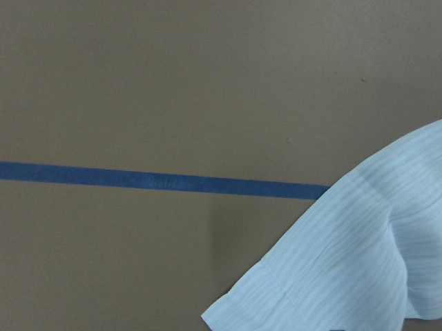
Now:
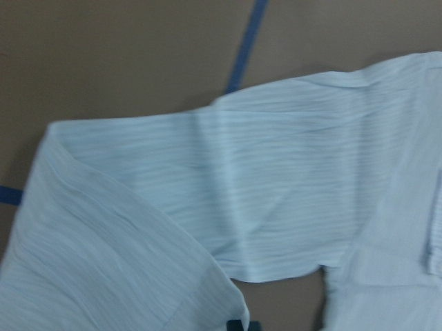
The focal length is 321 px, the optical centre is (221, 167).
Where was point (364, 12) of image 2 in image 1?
out of view
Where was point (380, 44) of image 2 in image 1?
out of view
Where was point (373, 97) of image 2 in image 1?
out of view
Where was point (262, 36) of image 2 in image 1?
out of view
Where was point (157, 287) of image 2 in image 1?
out of view
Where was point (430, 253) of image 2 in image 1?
out of view
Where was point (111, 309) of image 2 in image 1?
out of view
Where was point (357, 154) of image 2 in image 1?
out of view
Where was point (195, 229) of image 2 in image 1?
out of view
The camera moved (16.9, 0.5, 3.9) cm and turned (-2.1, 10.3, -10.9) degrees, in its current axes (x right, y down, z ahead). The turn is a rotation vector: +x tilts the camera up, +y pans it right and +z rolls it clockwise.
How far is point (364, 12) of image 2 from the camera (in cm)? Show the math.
Same point in image 1: out of view, so can't triangulate
Depth ≈ 27.7 cm
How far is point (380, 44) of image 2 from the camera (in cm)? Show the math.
Same point in image 1: out of view, so can't triangulate
Depth ≈ 28.5 cm
